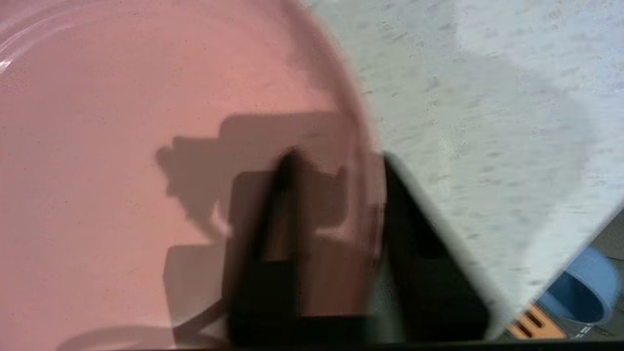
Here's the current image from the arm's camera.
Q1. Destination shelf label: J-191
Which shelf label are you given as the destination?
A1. The destination shelf label is J-191.

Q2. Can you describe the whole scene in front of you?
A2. A pink, smooth, round-edged dish or similar container fills the left side of the view, resting on a pale speckled surface. Dark gripper fingers are at its rim, casting shadows onto the pink surface. In the lower right corner, past the edge of the speckled surface, there is a blue rounded object and something orange with slots.

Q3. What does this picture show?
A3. It shows a close-up of your dark gripper fingers at the rim of a pink dish-like item on a pale speckled surface.

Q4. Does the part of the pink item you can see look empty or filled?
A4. The visible part of it looks empty, with only shadows falling on it.

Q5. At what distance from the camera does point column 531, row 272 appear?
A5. approximately 4.9 inches

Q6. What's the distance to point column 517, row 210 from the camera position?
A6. approximately 5.0 inches

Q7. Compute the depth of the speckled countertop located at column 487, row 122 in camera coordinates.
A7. approximately 5.1 inches

